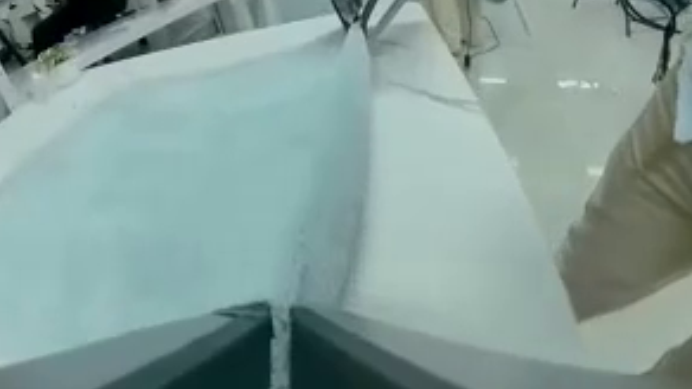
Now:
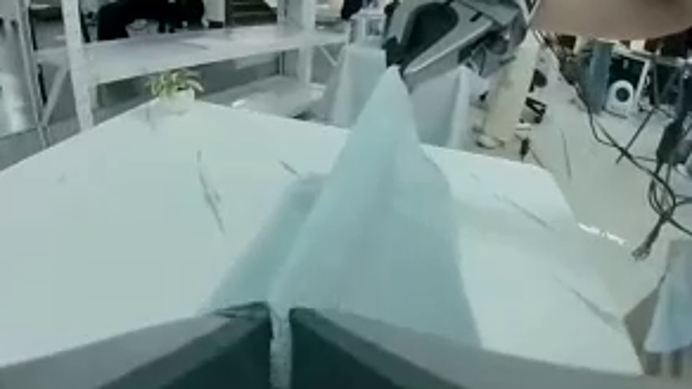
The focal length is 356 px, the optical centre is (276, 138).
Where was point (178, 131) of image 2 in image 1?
[66, 96]
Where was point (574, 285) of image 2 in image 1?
[417, 83]
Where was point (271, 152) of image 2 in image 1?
[138, 80]
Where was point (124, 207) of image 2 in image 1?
[8, 165]
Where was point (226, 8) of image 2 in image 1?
out of view
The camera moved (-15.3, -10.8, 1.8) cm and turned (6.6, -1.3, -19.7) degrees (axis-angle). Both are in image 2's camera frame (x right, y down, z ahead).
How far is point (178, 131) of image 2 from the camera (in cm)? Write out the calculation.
Same point in image 1: (66, 96)
Lens distortion: too large to triangulate
Depth ≈ 54.5 cm
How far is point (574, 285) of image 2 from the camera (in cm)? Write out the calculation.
Same point in image 1: (417, 83)
Lens distortion: too large to triangulate
Depth ≈ 26.3 cm
